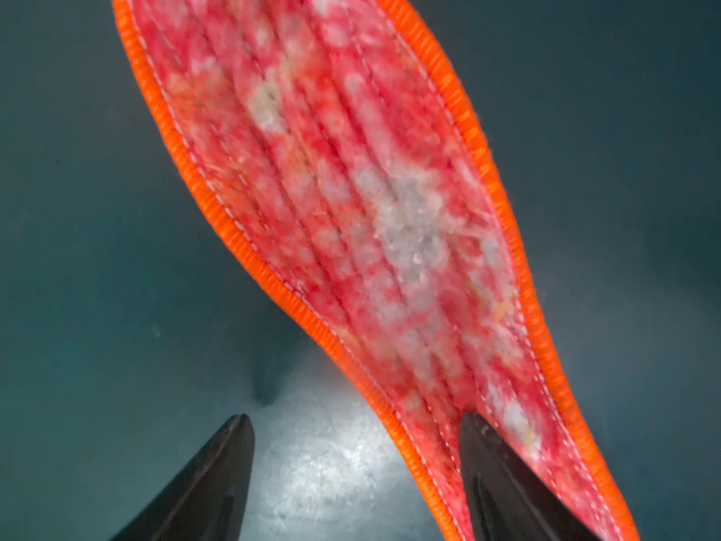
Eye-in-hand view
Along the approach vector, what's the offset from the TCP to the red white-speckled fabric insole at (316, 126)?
0.03 m in the pointing direction.
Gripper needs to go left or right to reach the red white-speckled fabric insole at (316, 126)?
Hmm, left.
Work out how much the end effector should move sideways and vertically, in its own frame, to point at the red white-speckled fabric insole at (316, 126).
Move the gripper 0.01 m left and 0.08 m up.
